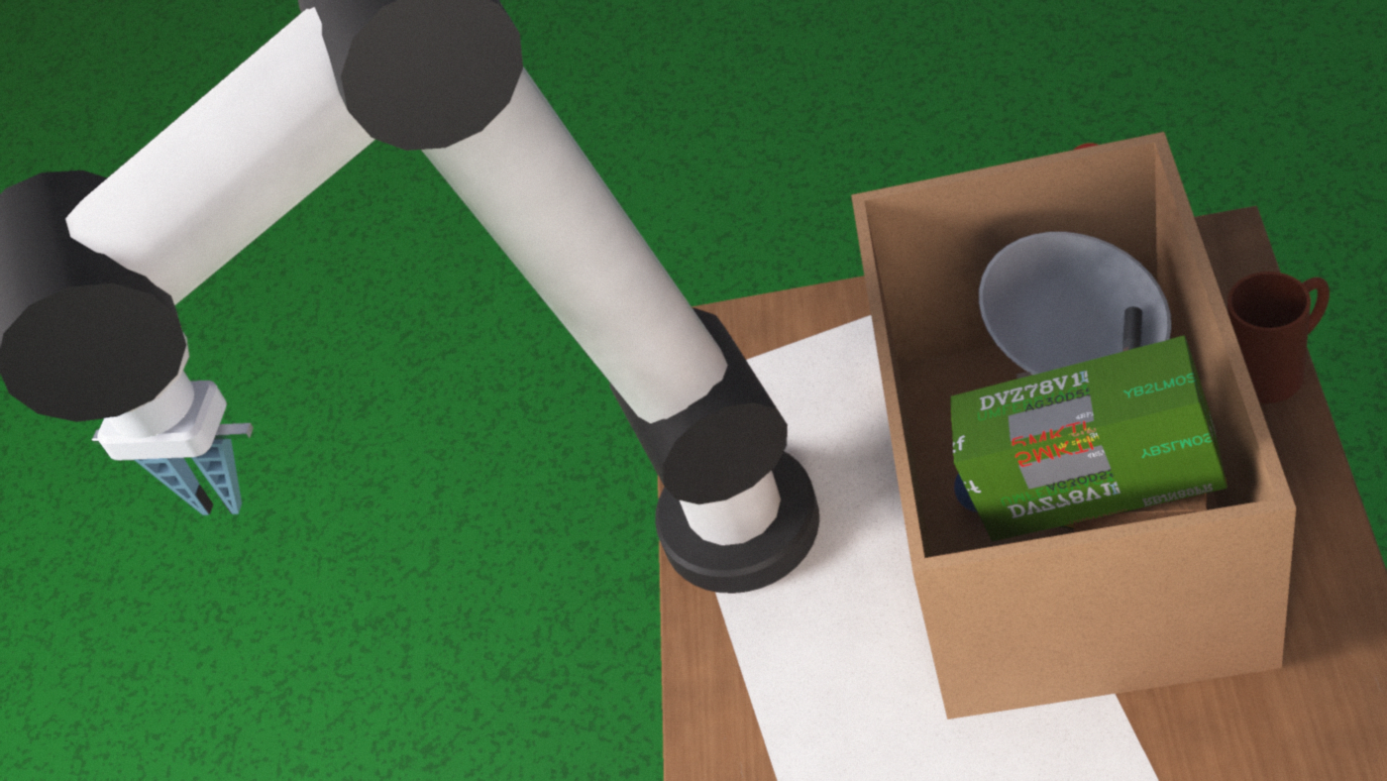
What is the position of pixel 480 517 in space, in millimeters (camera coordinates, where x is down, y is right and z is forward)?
(213, -358, 2762)

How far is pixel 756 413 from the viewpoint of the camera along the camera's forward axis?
128.1cm

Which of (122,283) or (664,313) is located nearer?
(122,283)

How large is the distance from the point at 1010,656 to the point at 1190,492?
0.186m

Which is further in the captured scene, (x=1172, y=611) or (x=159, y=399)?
(x=1172, y=611)

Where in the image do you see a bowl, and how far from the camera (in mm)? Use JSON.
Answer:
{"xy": [1067, 300], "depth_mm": 1358}

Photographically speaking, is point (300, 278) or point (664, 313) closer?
point (664, 313)

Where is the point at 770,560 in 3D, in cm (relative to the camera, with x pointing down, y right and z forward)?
(14.5, 6.5, 140.3)

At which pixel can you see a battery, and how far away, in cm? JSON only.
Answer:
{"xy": [1132, 328], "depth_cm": 131.7}

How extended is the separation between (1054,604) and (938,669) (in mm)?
113

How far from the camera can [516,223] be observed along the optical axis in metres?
1.087

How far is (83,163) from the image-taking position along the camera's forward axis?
11.954 feet

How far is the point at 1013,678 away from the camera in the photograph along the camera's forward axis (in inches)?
49.82

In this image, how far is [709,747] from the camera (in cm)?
134.4

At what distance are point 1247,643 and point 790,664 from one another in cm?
36.4

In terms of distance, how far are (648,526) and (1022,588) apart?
153.6cm

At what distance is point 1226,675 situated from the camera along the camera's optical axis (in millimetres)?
1279

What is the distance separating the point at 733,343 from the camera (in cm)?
133.9

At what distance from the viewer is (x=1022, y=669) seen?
1.256m
